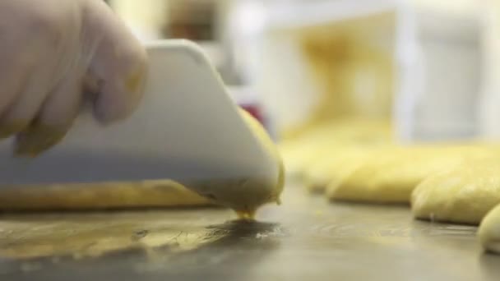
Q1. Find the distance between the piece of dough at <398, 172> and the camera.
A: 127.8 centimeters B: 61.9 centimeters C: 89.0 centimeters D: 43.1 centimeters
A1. C

